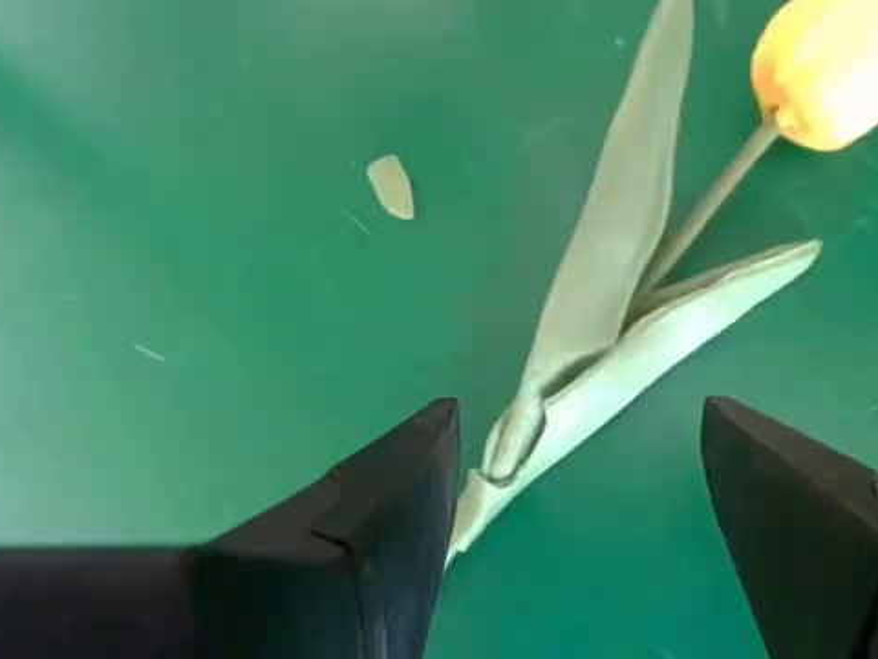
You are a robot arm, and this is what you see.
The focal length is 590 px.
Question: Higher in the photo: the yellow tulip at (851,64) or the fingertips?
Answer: The yellow tulip at (851,64) is higher in the photo.

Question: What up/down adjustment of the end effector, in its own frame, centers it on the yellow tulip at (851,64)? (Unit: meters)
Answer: Go 0.064 m up.

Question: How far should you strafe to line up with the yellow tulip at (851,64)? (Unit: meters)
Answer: Looks like 0.056 m right.

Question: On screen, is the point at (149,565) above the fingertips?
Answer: No.

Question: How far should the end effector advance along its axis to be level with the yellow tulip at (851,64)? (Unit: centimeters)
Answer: About 3.7 cm along the axis.

